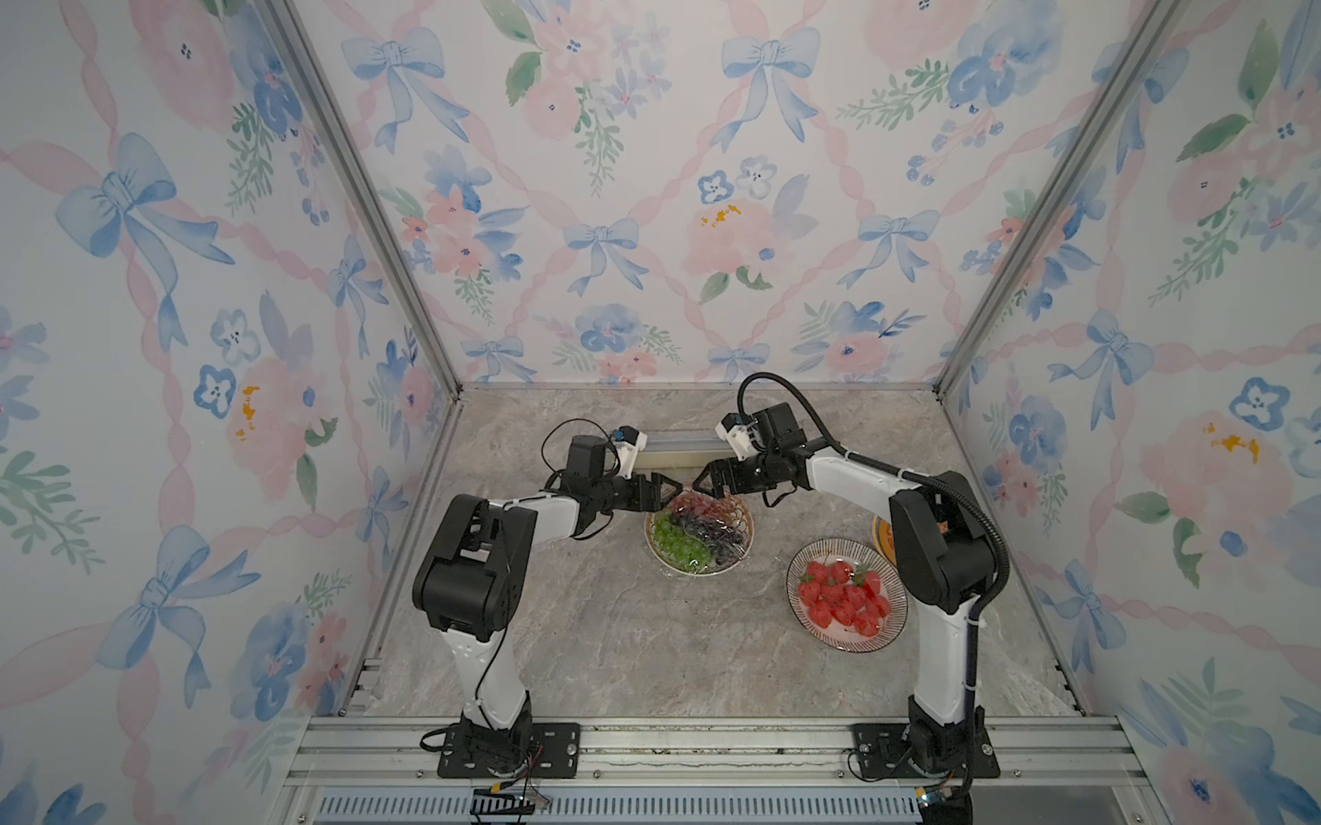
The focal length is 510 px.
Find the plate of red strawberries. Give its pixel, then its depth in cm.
(847, 595), 87.1 cm
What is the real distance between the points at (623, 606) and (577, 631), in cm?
8.8
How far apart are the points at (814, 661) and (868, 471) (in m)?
0.379
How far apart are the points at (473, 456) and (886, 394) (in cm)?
96.2
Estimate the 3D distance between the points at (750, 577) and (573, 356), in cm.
64.4
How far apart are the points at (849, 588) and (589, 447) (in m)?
0.502
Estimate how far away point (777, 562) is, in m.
0.952
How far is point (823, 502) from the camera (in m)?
1.038
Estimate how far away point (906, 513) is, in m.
0.550
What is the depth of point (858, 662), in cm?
84.1
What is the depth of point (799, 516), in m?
1.015
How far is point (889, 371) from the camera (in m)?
1.247
